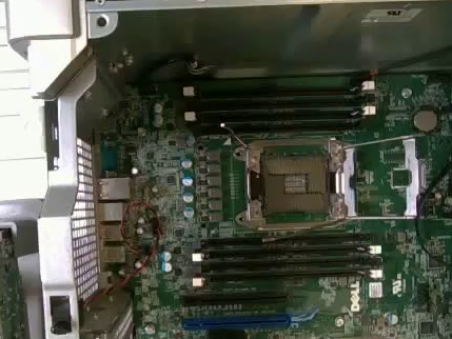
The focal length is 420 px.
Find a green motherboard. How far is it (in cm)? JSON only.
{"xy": [332, 288], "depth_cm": 36.3}
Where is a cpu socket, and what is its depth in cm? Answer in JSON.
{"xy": [296, 191], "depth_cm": 35.5}
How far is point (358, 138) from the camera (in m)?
0.358
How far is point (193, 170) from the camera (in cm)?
35.8
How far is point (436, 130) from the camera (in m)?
0.357
